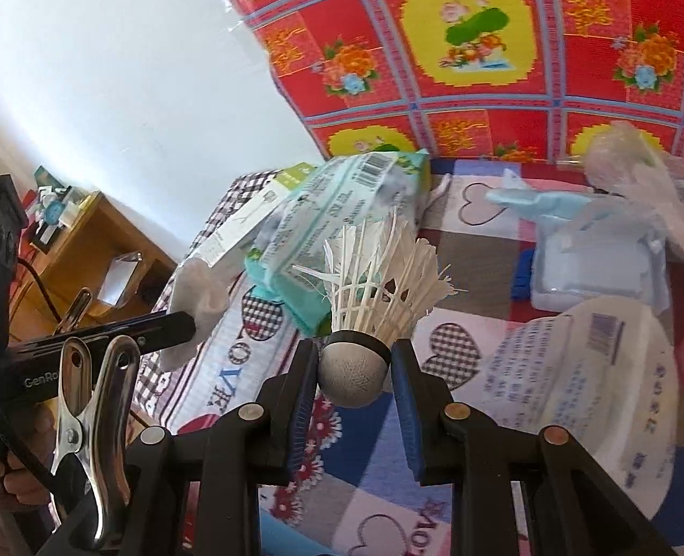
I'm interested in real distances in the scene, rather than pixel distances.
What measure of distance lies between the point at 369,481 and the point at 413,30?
364 millimetres

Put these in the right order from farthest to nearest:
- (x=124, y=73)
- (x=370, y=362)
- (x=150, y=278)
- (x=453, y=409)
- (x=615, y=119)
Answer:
(x=150, y=278), (x=124, y=73), (x=615, y=119), (x=370, y=362), (x=453, y=409)

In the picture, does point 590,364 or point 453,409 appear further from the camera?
point 590,364

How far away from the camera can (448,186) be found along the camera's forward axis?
325 millimetres

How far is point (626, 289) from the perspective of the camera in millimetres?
158

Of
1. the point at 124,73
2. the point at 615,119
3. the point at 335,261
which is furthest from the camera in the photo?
the point at 124,73

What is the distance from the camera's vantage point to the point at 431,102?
0.946 ft

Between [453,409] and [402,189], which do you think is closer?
[453,409]

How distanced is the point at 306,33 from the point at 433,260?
0.259 m

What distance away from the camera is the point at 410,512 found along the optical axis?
18.2 centimetres

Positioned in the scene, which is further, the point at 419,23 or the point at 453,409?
the point at 419,23

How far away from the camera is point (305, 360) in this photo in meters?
0.109

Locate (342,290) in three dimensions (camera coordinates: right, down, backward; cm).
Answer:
(0.0, 0.5, -14.0)

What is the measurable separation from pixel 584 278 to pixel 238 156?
499 millimetres

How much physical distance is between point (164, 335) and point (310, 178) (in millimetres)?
232

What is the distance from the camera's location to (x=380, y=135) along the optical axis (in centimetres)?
35.3

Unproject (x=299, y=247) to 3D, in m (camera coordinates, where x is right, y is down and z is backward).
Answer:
(-0.041, -0.029, -0.314)

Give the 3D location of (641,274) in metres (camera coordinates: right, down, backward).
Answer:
(0.192, 0.000, -0.147)

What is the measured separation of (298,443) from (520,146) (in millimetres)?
340

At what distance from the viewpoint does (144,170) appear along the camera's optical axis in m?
0.659

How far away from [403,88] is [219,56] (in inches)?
9.18

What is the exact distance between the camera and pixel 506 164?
303 millimetres

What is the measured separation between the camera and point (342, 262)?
14.8 cm
